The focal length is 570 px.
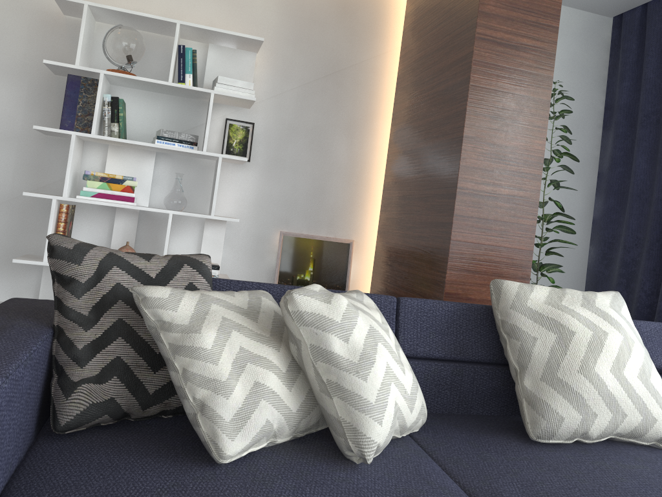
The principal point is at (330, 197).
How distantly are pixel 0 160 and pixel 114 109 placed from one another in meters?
0.73

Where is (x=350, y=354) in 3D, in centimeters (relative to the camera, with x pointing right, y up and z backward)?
(4, -34, -124)

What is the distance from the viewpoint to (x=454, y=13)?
3.04 m

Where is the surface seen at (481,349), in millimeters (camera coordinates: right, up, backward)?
(440, -443, -1670)

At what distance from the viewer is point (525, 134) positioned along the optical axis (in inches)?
111

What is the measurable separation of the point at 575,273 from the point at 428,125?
181 cm

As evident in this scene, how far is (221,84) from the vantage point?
334 cm

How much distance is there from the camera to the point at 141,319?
1.25 meters

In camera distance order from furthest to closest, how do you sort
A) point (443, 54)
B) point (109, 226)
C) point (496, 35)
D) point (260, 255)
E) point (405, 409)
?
1. point (260, 255)
2. point (109, 226)
3. point (443, 54)
4. point (496, 35)
5. point (405, 409)

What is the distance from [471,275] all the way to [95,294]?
1939 millimetres

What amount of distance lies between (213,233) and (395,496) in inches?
105

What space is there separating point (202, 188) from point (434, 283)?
5.20 feet

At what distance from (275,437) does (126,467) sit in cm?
29

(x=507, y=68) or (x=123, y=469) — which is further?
(x=507, y=68)

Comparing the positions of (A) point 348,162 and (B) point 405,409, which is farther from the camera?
(A) point 348,162

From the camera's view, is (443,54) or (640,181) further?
(640,181)

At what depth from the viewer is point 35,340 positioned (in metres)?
1.08

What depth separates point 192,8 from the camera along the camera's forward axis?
11.7ft

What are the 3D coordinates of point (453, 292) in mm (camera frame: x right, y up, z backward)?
(584, -451, -2724)

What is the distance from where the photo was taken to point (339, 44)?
3802 millimetres

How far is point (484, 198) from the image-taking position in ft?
9.09

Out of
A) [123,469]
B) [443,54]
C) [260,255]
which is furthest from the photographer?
[260,255]

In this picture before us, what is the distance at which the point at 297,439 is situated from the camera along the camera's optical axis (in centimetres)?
124
